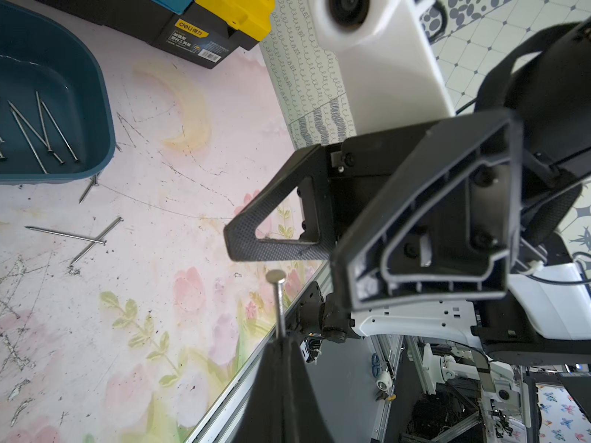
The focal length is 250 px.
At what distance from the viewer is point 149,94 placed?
0.38 m

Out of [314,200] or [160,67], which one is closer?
[314,200]

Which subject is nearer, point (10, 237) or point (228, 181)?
point (10, 237)

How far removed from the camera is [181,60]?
44.5cm

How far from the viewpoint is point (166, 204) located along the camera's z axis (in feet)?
1.24

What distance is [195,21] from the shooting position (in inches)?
14.36

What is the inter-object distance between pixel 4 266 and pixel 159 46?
1.211 ft

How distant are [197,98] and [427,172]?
1.622 ft

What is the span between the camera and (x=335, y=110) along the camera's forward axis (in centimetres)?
70.2

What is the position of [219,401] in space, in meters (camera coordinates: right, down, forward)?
(-0.124, 0.272, 0.400)

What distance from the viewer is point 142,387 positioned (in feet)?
1.03

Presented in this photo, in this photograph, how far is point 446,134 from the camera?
0.295 feet

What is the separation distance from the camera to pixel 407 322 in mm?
435

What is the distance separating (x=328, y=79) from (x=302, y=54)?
0.335 feet

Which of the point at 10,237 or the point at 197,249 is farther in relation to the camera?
the point at 197,249

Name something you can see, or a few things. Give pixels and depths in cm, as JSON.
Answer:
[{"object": "teal plastic storage tub", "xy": [99, 126], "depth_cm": 28.0}]

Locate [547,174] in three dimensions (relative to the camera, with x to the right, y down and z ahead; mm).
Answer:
(156, -28, 165)

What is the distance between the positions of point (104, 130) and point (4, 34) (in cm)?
12.0
